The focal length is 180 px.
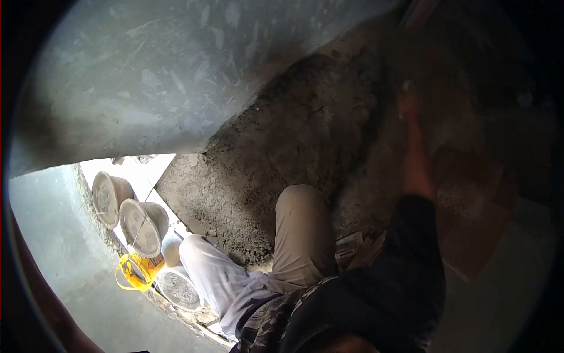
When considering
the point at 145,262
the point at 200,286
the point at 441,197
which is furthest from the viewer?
the point at 145,262

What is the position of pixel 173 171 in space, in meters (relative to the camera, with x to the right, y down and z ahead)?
(-0.477, -0.054, 0.653)

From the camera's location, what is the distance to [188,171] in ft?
2.136

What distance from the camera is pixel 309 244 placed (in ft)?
1.337

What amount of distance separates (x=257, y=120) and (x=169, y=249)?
74.5 centimetres

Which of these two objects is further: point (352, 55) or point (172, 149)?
point (352, 55)

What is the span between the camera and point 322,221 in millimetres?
428

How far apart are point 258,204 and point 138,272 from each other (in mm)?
763

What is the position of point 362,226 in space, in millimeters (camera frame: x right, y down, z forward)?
(333, 186, 739)

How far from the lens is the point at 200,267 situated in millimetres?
478

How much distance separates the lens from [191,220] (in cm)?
69.3

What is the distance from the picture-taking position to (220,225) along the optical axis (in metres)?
0.691

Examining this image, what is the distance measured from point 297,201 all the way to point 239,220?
0.359m

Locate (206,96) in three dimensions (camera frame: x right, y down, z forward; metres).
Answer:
(-0.179, -0.194, 0.339)

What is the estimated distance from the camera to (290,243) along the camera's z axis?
0.428m

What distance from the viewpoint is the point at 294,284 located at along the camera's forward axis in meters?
0.424

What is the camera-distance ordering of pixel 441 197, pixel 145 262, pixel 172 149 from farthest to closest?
pixel 145 262
pixel 441 197
pixel 172 149

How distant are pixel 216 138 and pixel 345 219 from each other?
0.612m

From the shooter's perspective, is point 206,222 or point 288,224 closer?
point 288,224

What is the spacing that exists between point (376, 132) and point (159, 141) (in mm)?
746

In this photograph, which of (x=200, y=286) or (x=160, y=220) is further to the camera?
(x=160, y=220)

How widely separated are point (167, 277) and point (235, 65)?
34.00 inches

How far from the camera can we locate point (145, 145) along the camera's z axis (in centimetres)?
27.5
